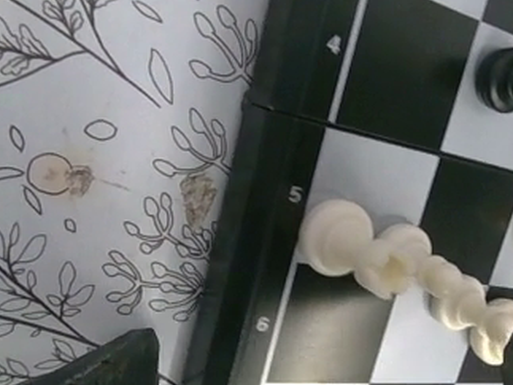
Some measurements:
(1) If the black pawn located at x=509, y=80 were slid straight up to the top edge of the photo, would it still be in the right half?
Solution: Yes
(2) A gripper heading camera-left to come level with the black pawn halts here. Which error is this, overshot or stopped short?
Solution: Overshot
